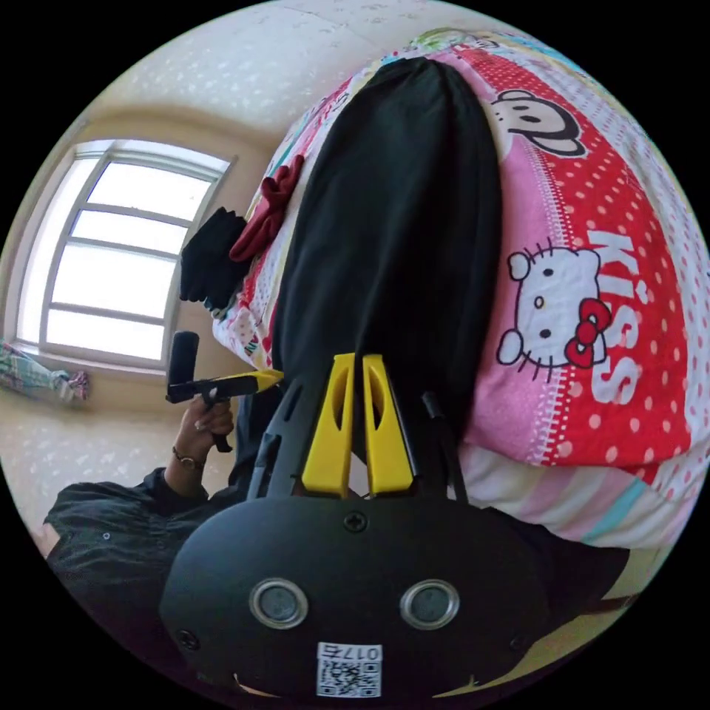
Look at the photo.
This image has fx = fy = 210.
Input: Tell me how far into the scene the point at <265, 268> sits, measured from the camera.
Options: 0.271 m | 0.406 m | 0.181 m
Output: 0.406 m
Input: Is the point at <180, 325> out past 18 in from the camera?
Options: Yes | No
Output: Yes
